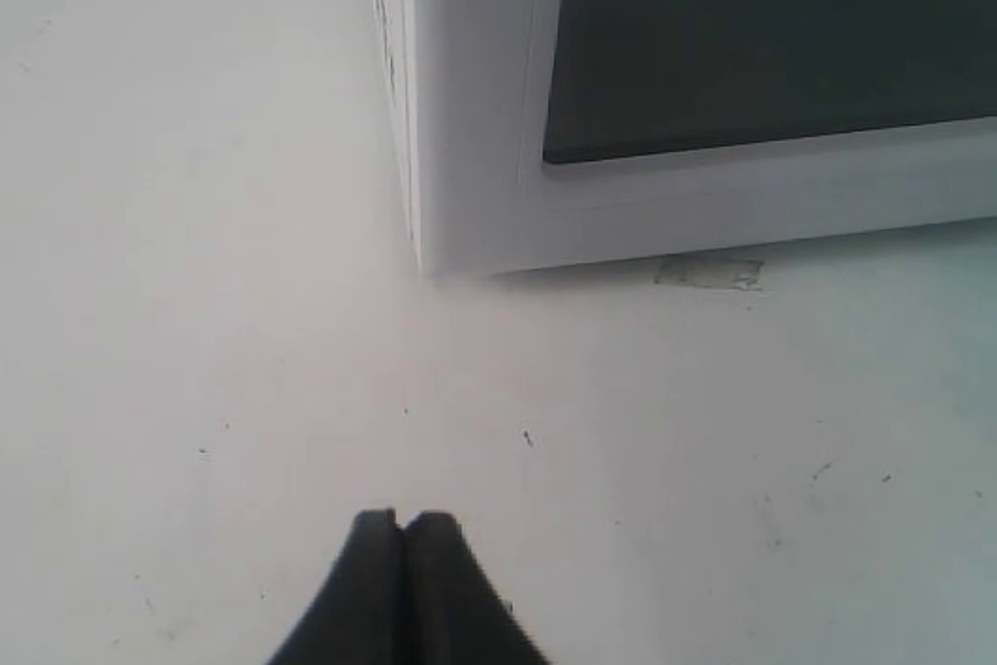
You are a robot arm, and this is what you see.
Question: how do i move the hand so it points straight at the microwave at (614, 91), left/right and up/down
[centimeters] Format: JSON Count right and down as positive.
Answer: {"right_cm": 8.7, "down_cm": -3.2}

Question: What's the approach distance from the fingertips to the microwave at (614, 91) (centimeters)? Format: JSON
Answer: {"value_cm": 28.0}

